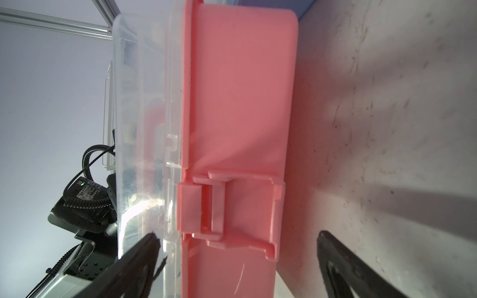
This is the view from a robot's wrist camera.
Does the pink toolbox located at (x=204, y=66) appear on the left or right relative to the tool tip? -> Left
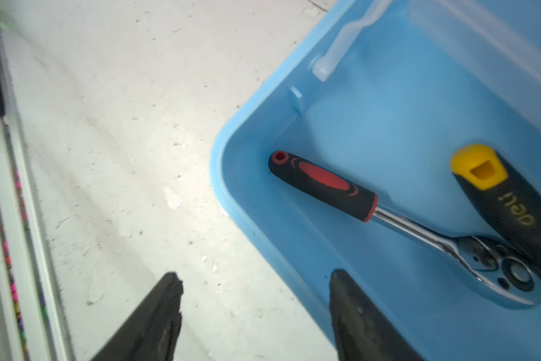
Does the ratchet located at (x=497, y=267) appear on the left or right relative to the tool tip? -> Right
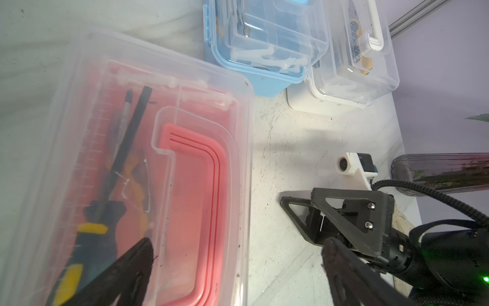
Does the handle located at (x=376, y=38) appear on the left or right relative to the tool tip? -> Right
